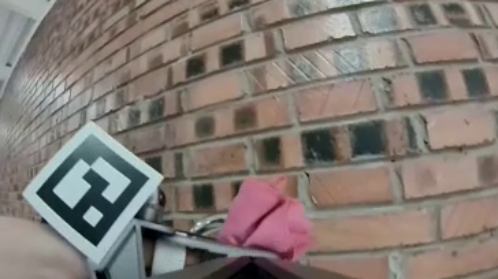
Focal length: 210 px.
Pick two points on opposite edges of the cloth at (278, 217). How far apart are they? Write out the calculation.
True size ≈ 7.5 cm
Opposite edges: (231, 204), (310, 226)
Size in the image = √((310 − 231)² + (226 − 204)²) = 82 px
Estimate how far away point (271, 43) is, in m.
0.313
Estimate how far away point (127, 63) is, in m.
0.450
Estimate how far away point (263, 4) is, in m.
0.323
